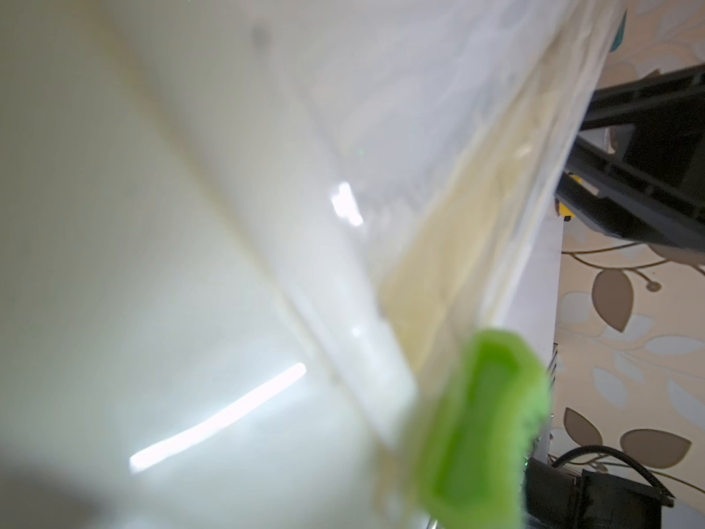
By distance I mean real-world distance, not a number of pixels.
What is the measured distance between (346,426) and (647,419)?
715mm

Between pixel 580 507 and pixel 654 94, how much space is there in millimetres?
443

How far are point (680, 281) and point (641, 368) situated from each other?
0.159 metres

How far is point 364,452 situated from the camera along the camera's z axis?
0.148 m

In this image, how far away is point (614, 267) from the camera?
550 millimetres

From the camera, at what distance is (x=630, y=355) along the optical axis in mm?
561

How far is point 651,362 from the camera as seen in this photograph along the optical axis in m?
0.545

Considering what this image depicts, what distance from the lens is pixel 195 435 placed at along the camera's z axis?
0.302 feet

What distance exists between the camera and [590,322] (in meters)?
0.590

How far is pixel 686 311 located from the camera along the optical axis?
504 mm

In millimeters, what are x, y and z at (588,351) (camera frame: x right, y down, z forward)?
(460, 159, 601)

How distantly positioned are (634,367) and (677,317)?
0.108 m

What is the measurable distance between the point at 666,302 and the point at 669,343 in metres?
0.067

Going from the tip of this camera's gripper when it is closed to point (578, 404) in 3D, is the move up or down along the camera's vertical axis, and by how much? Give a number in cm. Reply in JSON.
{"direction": "down", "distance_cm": 22.1}

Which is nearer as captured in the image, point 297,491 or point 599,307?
point 297,491

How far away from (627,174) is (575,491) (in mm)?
415

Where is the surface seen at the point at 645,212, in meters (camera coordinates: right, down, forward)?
(0.129, -0.021, 0.137)

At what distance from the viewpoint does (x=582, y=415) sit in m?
0.633

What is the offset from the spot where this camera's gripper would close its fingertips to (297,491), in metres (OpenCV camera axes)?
(-0.019, 0.039, 0.028)

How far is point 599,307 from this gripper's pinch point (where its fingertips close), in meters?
0.668

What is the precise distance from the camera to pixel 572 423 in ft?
2.129

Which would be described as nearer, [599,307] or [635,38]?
[635,38]

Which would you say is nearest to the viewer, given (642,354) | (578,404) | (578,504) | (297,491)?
(297,491)

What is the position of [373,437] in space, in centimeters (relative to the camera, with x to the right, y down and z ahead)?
(1.0, 8.3, 15.1)

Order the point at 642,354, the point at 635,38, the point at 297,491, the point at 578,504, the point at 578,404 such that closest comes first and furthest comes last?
the point at 297,491, the point at 578,504, the point at 635,38, the point at 642,354, the point at 578,404
